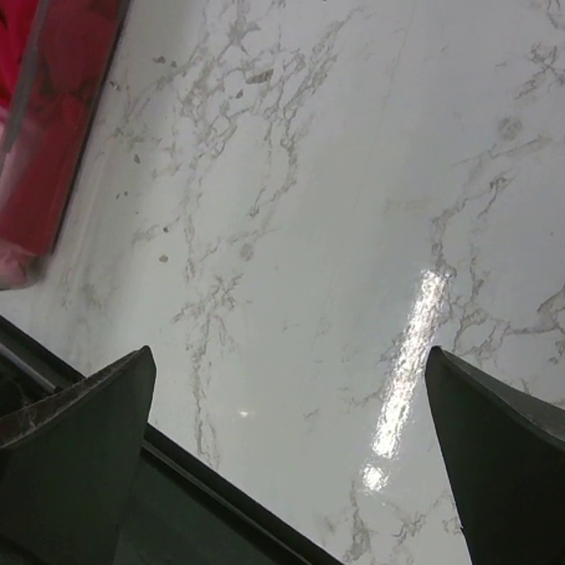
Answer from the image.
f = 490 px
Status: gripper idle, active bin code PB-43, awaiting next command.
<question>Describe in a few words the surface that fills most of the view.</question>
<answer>Glossy white marble-look surface</answer>
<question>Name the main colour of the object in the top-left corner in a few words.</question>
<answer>Red</answer>
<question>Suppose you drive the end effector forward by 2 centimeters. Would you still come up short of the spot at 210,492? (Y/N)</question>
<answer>Y</answer>
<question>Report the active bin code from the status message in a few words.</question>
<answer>PB-43</answer>
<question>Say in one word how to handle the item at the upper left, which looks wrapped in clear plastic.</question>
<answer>Gently</answer>
